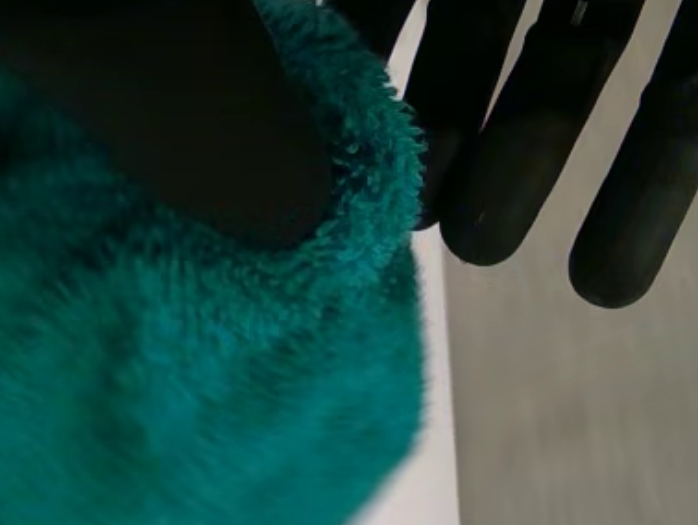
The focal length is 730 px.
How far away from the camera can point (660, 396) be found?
2.012ft

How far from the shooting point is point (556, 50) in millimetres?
133

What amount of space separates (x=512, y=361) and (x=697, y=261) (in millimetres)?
191

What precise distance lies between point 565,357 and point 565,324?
1.27 inches

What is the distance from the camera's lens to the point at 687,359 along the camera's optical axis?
0.61 m

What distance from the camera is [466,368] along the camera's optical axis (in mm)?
696

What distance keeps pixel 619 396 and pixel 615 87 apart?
1.054 ft

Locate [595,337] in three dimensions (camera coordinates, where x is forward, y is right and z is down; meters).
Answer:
(0.656, 0.227, 0.069)

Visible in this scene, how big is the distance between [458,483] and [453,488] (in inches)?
0.98

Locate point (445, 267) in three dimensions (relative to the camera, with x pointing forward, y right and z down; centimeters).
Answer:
(74.3, 10.0, 0.5)

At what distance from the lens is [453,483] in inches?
25.08

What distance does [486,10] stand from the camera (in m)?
0.13

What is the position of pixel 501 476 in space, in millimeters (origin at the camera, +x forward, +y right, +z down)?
(645, 138, 193)

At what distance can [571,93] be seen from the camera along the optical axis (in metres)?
0.13

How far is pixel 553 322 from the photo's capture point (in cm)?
67.8

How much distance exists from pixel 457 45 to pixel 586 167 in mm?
628

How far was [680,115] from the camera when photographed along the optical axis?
118mm
